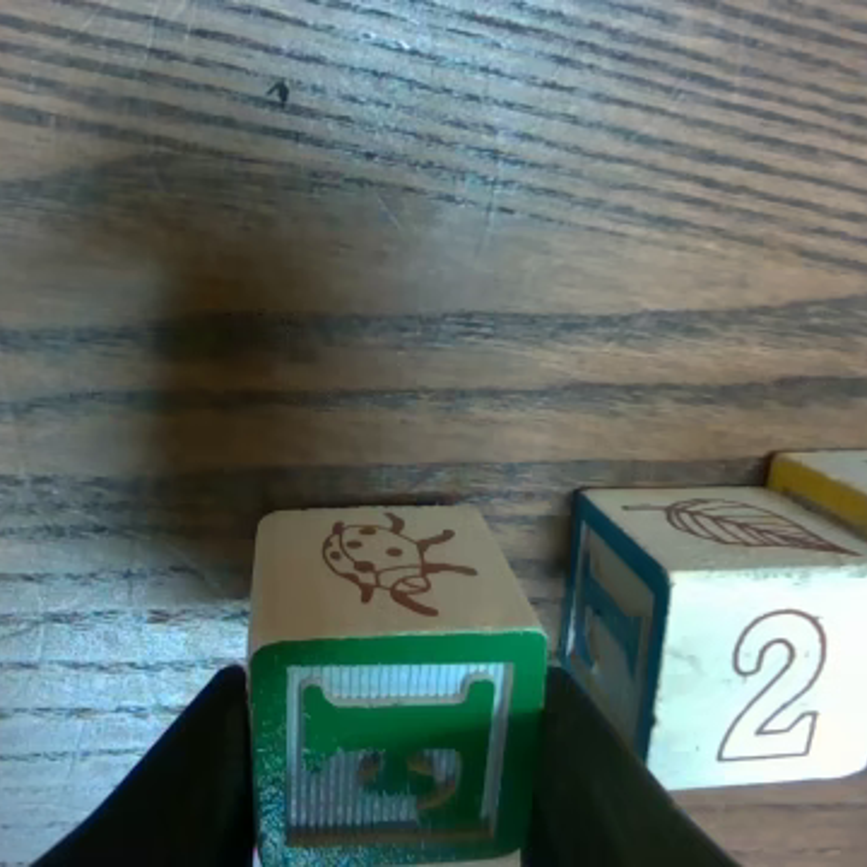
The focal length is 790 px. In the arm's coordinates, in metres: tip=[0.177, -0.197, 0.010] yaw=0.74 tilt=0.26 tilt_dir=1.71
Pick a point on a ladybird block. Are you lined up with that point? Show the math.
Ladybird block: at (396, 634)
Going straight down, the gripper lands at: (371, 711)
Error right in the picture ≈ 0.000 m
Error up in the picture ≈ 0.019 m
Picture right, in the arm's axes = (cos(yaw), sin(yaw)) = (cos(0.74), sin(0.74)) = (0.738, 0.674)
Picture up, in the arm's axes = (-sin(yaw), cos(yaw)) = (-0.674, 0.738)
Move = error right × picture right + error up × picture up = 0.000 × (0.738, 0.674) + 0.019 × (-0.674, 0.738) = (-0.013, 0.014) m
Goal = tip + move = (0.177, -0.197) + (-0.013, 0.014) = (0.164, -0.183) m
Distance to move = √((-0.013)² + 0.014²) = 0.019 m
Lined up (within 0.02 m)? 0.019 < 0.02, so yes
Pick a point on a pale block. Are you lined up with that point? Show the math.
Pale block: at (733, 600)
Going straight down, the gripper lands at: (371, 711)
Error right in the picture ≈ 0.040 m
Error up in the picture ≈ 0.017 m
Picture right, in the arm's axes = (cos(yaw), sin(yaw)) = (cos(0.74), sin(0.74)) = (0.738, 0.674)
Picture up, in the arm's axes = (-sin(yaw), cos(yaw)) = (-0.674, 0.738)
Move = error right × picture right + error up × picture up = 0.040 × (0.738, 0.674) + 0.017 × (-0.674, 0.738) = (0.018, 0.040) m
Goal = tip + move = (0.177, -0.197) + (0.018, 0.040) = (0.195, -0.157) m
Distance to move = √(0.018² + 0.040²) = 0.044 m
Lined up (within 0.02 m)? 0.044 ≥ 0.02, so no
